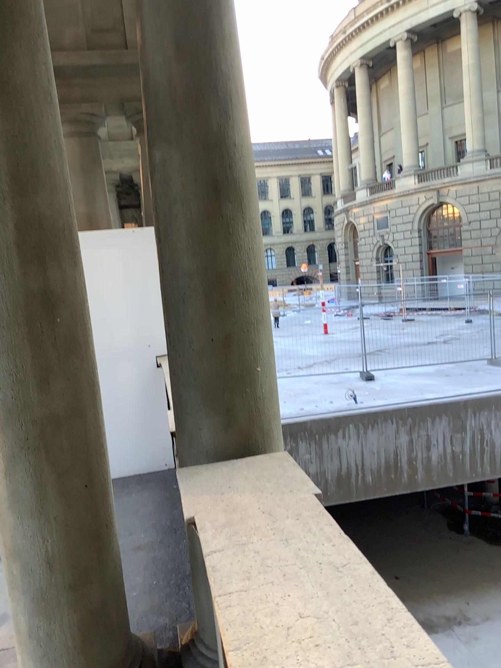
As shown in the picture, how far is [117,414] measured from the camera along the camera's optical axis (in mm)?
4672

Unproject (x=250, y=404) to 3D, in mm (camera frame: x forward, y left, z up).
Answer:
(1999, -4, -281)

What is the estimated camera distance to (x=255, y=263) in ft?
6.63

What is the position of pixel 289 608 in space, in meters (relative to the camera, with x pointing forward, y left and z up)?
(1.03, -0.08, -0.52)

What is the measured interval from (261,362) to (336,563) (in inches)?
37.2

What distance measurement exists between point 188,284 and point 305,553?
1.04 metres

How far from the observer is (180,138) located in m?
1.89

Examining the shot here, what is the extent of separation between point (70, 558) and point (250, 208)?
138 cm

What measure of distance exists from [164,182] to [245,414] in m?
0.87

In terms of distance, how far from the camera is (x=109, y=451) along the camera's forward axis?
4.70 meters

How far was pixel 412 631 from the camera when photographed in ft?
3.12

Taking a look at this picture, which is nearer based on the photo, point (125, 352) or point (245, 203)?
point (245, 203)

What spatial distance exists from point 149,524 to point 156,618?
3.63 ft

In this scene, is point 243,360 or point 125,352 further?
point 125,352

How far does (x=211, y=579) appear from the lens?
1195mm

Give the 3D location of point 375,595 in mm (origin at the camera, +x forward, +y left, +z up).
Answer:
(1053, -240, -510)

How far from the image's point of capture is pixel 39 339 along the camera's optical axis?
6.04 ft

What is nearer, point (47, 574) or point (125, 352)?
point (47, 574)

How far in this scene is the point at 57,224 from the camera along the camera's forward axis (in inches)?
73.8

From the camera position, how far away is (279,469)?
5.84ft

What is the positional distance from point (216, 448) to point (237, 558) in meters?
0.76
